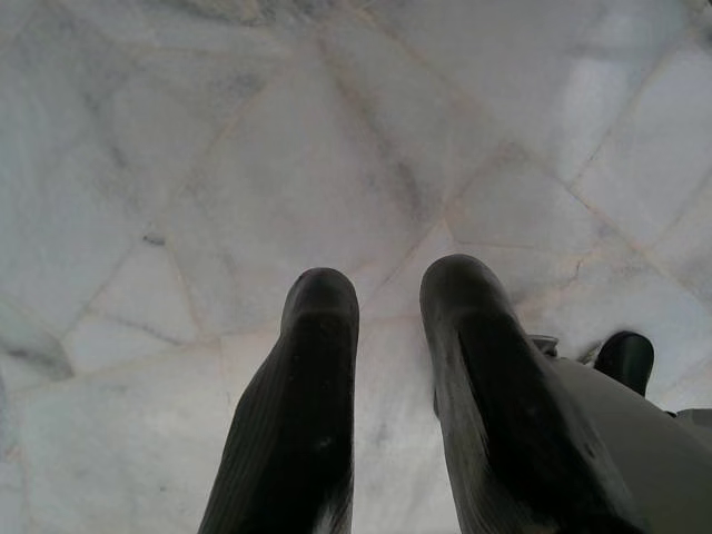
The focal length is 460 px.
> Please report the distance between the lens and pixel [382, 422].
Around 66.1 centimeters
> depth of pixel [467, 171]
Around 64.1 centimeters
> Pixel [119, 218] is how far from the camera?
Around 66.5 centimeters
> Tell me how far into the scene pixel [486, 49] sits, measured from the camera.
Around 63.4 centimeters
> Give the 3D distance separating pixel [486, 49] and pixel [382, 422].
Around 54.8 centimeters
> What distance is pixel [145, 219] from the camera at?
Around 66.3 centimeters
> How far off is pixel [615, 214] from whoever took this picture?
Around 63.9 centimeters
